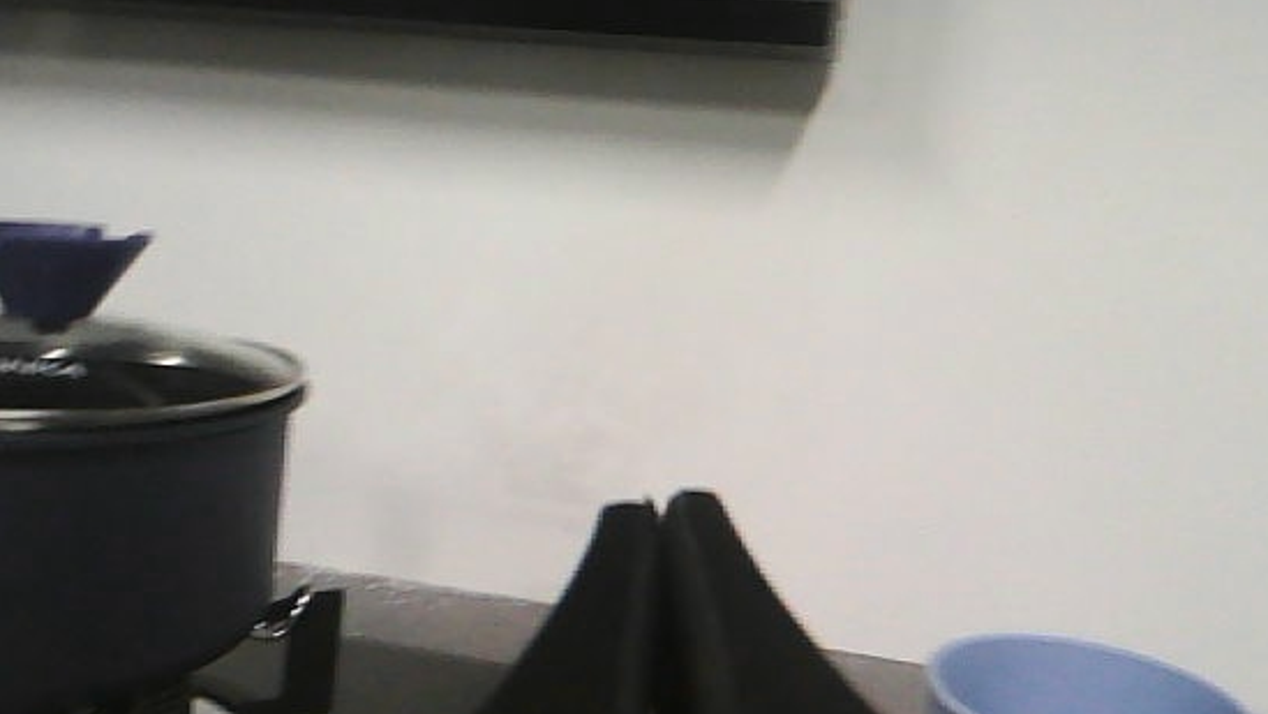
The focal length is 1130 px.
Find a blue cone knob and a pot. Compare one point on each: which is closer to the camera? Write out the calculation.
Blue cone knob: at (51, 271), depth ~ 37.6 cm
Pot: at (102, 456), depth ~ 32.9 cm
Comparison: 32.9 < 37.6
Closer: pot
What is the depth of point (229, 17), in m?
0.621
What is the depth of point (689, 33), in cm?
53.6
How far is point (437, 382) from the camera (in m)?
0.631
